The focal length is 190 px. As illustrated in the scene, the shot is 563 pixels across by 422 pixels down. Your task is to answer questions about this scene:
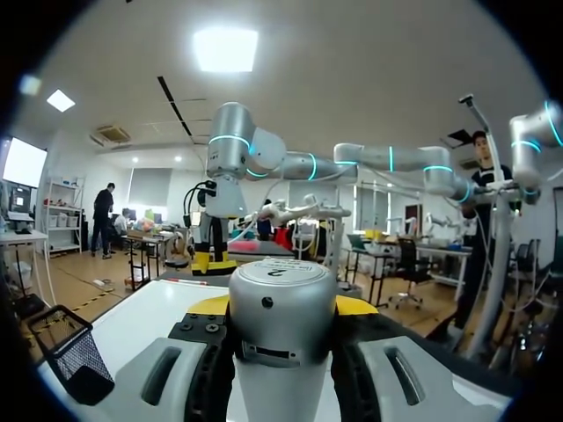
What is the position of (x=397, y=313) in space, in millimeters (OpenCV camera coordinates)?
(1355, 1168, 1752)

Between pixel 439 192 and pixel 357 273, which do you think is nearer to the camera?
pixel 439 192

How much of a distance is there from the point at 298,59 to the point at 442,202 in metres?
4.806

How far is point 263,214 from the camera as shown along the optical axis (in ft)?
5.619

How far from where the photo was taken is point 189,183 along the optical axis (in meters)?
4.347

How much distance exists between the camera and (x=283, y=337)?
6.6 cm

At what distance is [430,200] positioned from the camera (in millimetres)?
4215

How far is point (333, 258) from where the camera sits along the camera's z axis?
2.250 meters

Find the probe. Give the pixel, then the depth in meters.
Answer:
[281, 322], 0.067 meters

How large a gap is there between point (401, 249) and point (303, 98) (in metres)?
2.517

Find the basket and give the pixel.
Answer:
(76, 360)

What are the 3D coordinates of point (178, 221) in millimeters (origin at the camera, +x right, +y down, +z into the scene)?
(-2765, 89, 4223)

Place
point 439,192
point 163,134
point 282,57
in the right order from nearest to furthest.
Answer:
point 439,192 → point 282,57 → point 163,134

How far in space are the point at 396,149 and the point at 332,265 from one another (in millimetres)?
1875

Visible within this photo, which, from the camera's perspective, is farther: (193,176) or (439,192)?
(193,176)

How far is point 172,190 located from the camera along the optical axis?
165.44 inches

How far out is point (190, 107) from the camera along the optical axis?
7.182ft

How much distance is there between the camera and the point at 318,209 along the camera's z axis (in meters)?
1.681

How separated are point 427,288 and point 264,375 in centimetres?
365.3
